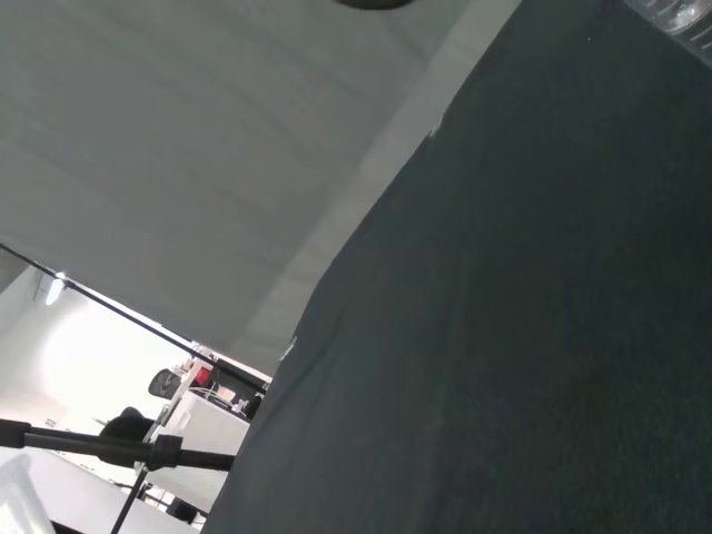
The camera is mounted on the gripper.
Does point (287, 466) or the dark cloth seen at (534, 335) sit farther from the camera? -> point (287, 466)
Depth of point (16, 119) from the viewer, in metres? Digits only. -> 2.0
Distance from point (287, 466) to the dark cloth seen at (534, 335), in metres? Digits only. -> 0.3
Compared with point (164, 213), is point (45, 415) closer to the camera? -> No.
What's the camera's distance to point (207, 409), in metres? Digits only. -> 3.1
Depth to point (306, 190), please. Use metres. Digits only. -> 2.1
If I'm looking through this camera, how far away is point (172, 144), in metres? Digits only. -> 2.0
